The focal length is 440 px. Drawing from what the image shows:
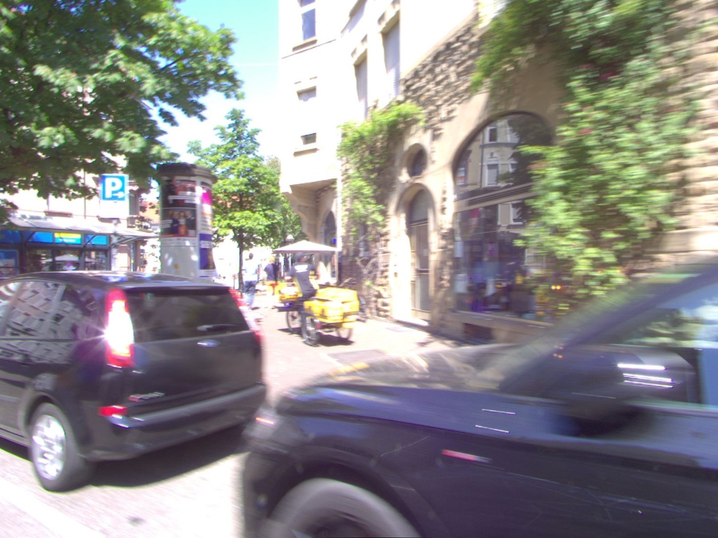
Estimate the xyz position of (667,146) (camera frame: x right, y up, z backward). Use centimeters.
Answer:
(318, 121, -443)

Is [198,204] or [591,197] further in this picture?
[198,204]

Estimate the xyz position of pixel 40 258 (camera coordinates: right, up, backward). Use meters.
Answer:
(-10.94, 0.33, -15.63)

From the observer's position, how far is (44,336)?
360 centimetres

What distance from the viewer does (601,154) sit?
4.84 metres

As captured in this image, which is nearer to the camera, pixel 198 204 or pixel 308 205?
pixel 198 204

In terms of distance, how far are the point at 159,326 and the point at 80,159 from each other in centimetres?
627

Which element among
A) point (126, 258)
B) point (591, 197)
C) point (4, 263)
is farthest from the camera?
point (126, 258)

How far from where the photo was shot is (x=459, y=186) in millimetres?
9069

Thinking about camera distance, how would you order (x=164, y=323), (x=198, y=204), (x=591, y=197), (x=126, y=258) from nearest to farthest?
(x=164, y=323) → (x=591, y=197) → (x=198, y=204) → (x=126, y=258)

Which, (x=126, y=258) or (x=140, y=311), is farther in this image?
(x=126, y=258)

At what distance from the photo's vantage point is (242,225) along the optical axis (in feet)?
72.7

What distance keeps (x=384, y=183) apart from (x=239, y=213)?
40.6 feet

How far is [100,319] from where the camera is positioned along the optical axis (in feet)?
10.5

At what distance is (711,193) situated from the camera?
4450mm

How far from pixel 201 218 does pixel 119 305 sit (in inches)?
360

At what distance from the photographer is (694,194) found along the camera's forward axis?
4.57 m

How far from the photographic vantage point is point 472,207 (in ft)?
27.2

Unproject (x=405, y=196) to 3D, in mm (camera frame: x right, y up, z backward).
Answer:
(1138, 1697, -10706)

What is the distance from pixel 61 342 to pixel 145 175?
18.7 ft

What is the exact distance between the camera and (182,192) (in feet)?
38.6

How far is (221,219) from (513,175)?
16.0 m

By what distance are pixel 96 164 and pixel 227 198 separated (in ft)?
45.9
